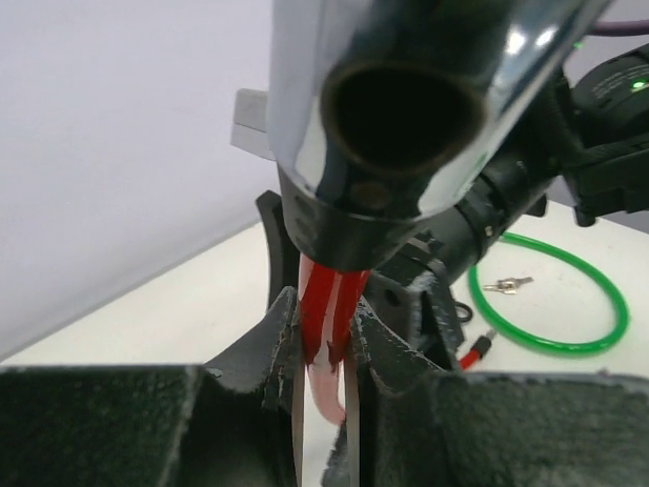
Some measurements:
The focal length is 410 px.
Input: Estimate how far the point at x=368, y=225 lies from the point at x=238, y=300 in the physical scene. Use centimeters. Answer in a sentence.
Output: The vector from the point at x=238, y=300 to the point at x=368, y=225 has a length of 54.2 centimeters.
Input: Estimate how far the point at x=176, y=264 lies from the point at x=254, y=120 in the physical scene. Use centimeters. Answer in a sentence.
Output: The vector from the point at x=254, y=120 to the point at x=176, y=264 has a length of 56.6 centimeters.
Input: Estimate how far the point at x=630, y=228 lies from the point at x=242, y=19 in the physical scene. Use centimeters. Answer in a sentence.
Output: The vector from the point at x=242, y=19 to the point at x=630, y=228 has a length of 67.6 centimeters.
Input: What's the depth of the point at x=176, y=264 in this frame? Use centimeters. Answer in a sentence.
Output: The range from the camera to the point at x=176, y=264 is 67.7 centimeters.
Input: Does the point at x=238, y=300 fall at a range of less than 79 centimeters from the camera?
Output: yes
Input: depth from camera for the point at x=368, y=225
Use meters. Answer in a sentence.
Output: The point at x=368, y=225 is at a depth of 0.068 meters.
